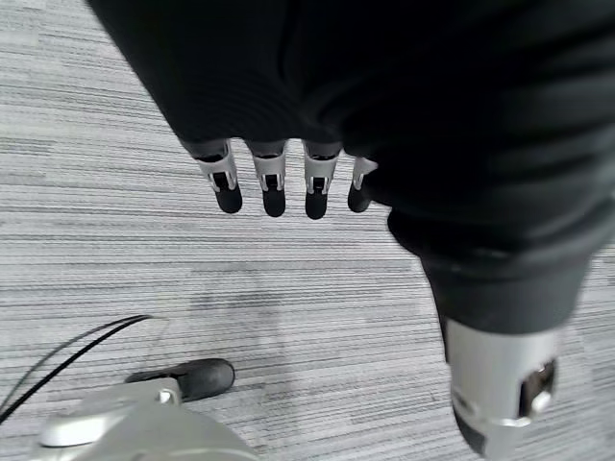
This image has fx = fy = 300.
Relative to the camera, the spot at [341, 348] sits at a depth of 65 centimetres.
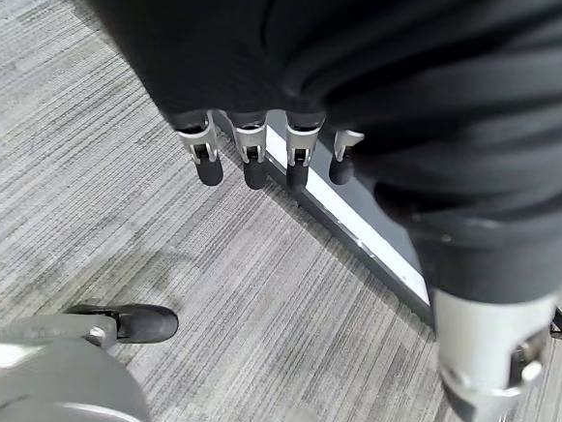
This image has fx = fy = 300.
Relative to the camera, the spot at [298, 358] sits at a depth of 64 centimetres.
